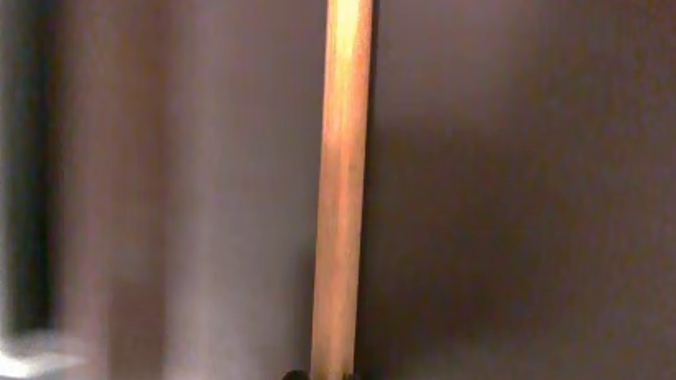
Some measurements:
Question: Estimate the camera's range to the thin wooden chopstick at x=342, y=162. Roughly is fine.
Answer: Approx. 10 centimeters

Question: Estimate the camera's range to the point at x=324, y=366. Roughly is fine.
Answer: Approx. 10 centimeters

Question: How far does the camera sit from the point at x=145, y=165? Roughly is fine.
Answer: Approx. 10 centimeters

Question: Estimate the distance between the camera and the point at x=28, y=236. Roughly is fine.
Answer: Approx. 11 centimeters

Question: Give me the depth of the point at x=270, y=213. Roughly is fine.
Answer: Approx. 10 centimeters

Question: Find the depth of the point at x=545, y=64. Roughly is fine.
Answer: Approx. 9 centimeters

